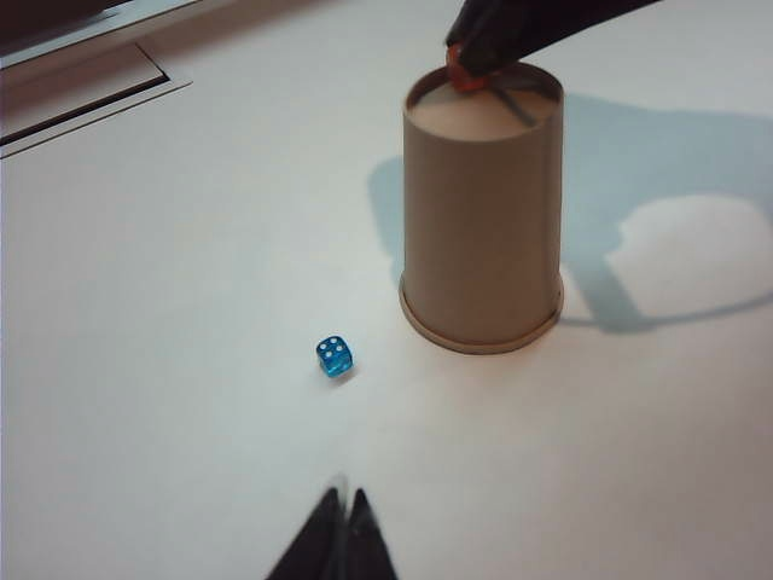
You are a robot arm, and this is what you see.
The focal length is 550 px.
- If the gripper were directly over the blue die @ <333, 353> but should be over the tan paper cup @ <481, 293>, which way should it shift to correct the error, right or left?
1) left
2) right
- 2
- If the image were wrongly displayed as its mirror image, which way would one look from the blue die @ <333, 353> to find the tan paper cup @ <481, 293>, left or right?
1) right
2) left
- 2
